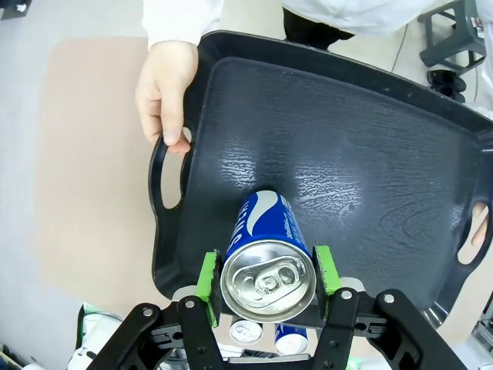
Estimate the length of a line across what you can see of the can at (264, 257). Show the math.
Actual size ≈ 4.4 cm
Endpoints: (221, 272), (305, 245)
Size in the image = sqrt((305 - 221)^2 + (272 - 245)^2) = 88 px
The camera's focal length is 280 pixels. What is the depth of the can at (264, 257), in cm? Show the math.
Distance from the camera = focal length * actual size / size in the image = 280 * 4.4 / 88 = 14.0 cm
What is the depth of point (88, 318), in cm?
70.9
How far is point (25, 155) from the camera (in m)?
1.44
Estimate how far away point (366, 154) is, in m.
0.28
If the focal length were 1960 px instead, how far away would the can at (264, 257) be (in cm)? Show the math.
Distance from the camera = focal length * actual size / size in the image = 1960 * 4.4 / 88 = 98.0 cm
